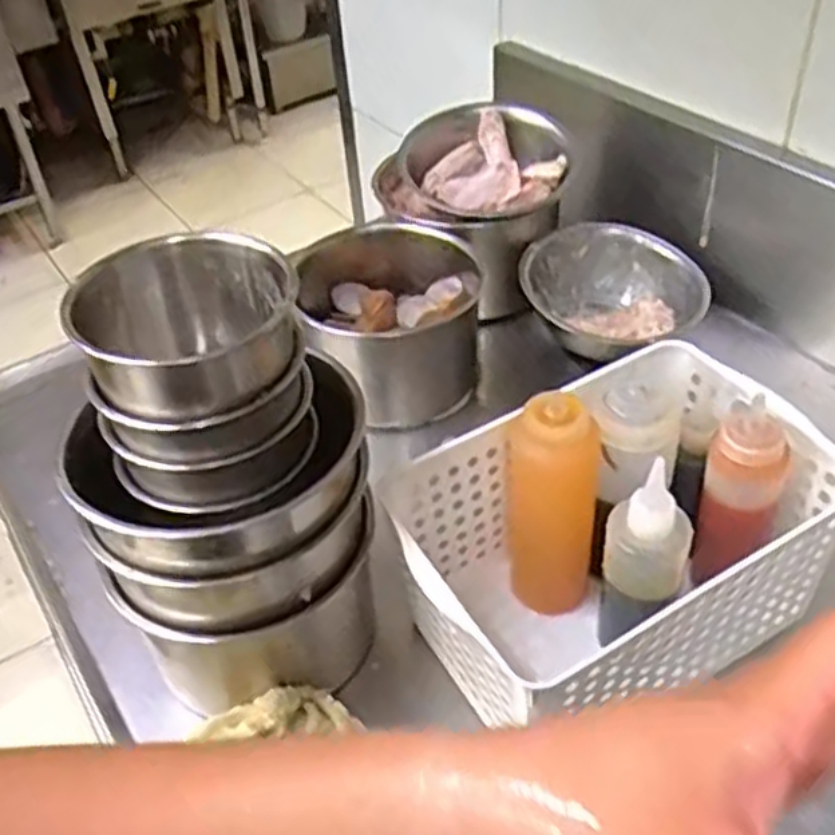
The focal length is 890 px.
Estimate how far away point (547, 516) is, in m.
0.581
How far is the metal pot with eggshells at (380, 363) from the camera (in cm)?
82.3
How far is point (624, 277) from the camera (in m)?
0.832
